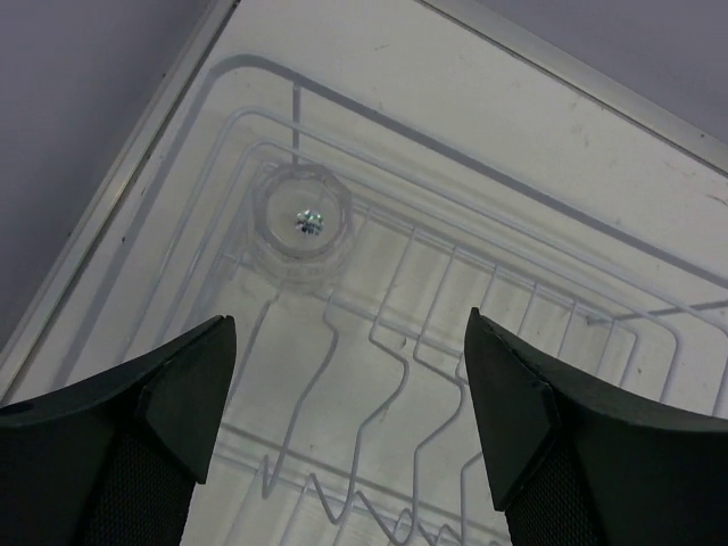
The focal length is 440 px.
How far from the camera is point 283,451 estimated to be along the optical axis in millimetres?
277

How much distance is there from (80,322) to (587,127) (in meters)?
0.369

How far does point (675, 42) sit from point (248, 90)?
0.940 ft

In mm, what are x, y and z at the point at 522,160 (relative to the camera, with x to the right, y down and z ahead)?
(108, -83, 316)

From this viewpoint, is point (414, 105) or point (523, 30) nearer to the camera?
point (414, 105)

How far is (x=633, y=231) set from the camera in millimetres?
322

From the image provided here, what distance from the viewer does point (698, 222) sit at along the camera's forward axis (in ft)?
1.079

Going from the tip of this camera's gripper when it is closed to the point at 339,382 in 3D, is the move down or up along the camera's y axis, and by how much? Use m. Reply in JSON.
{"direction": "down", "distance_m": 0.044}

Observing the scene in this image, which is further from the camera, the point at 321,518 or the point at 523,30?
the point at 523,30

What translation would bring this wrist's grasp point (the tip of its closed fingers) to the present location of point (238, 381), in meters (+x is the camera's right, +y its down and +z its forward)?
(-0.075, 0.041, 0.128)

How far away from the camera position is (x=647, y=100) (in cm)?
33.9

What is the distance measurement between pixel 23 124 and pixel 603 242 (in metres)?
0.363

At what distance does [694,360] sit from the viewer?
0.320 metres

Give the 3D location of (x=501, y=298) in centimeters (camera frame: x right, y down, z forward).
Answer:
(8.9, 1.5, 30.5)

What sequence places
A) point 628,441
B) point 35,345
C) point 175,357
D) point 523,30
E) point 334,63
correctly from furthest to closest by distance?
point 523,30 > point 334,63 > point 35,345 > point 175,357 > point 628,441

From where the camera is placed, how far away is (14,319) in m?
0.264

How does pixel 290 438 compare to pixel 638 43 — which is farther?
pixel 638 43

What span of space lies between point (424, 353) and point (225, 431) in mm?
136

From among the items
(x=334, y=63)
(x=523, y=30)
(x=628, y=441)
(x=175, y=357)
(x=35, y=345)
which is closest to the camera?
(x=628, y=441)

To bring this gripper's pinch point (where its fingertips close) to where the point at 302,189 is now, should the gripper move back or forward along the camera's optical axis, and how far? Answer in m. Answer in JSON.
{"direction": "forward", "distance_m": 0.052}

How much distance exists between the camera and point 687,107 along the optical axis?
0.333 m

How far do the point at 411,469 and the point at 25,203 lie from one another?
0.924 ft

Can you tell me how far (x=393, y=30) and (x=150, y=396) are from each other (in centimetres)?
30.2

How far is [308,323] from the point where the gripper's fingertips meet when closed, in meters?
0.142

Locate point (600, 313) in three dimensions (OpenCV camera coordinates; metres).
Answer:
(0.163, 0.026, 0.313)

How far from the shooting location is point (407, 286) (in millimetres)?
297

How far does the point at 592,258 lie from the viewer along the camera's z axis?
315 mm
